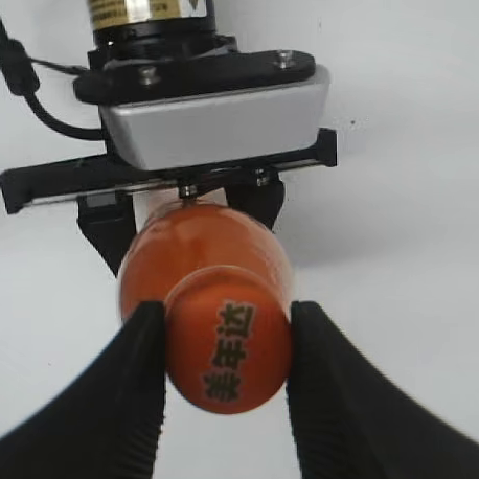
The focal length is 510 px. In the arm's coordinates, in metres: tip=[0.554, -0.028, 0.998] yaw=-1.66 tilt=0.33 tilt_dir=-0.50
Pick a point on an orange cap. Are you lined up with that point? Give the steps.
Orange cap: at (229, 352)
Going straight down, the gripper lands at: (229, 340)
Gap right in the image: about -0.002 m
Gap up in the image: about 0.002 m
Image right, in the arm's axes = (cos(yaw), sin(yaw)) = (cos(-1.66), sin(-1.66)) = (-0.089, -0.996)
Image up, in the arm's axes = (-sin(yaw), cos(yaw)) = (0.996, -0.089)
Move = gap right * image right + gap up * image up = -0.002 * (-0.089, -0.996) + 0.002 * (0.996, -0.089) = (0.002, 0.002) m
Target = tip + move = (0.554, -0.028) + (0.002, 0.002) = (0.556, -0.026) m
Length of the move = sqrt(0.002^2 + 0.002^2) = 0.003 m
Lined up (within 0.02 m)? 0.003 < 0.02, so yes
